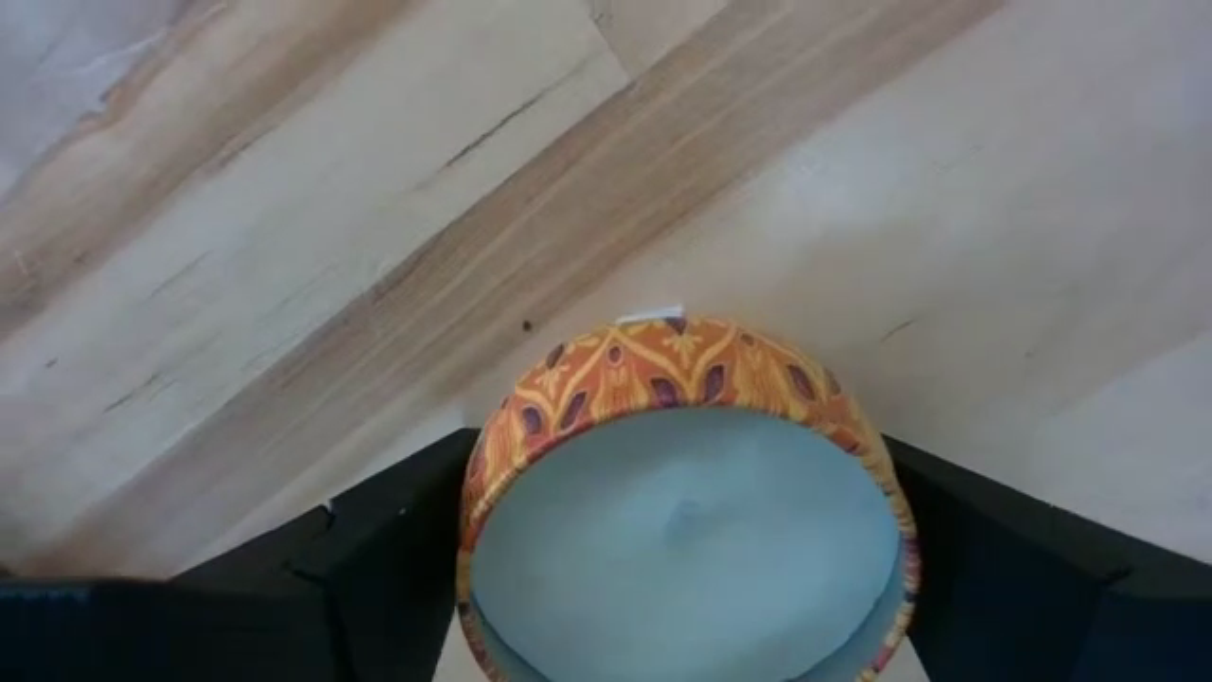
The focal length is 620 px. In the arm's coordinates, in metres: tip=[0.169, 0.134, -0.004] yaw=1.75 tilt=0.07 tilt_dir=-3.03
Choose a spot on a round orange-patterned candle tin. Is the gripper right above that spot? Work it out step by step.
Round orange-patterned candle tin: at (688, 550)
Where the gripper would land: (667, 454)
Offset right in the image ≈ 0.000 m
Offset up in the image ≈ -0.003 m
Image right, in the arm's axes = (cos(yaw), sin(yaw)) = (cos(1.75), sin(1.75)) = (-0.178, 0.984)
Image up, in the arm's axes = (-sin(yaw), cos(yaw)) = (-0.984, -0.178)
Move = offset right × image right + offset up × image up = 0.000 × (-0.178, 0.984) + (-0.003) × (-0.984, -0.178) = (0.003, 0.001) m
Target = tip + move = (0.169, 0.134) + (0.003, 0.001) = (0.172, 0.135) m
Length of the move = √(0.003² + 0.001²) = 0.003 m
Lined up (within 0.02 m)? 0.003 < 0.02, so yes
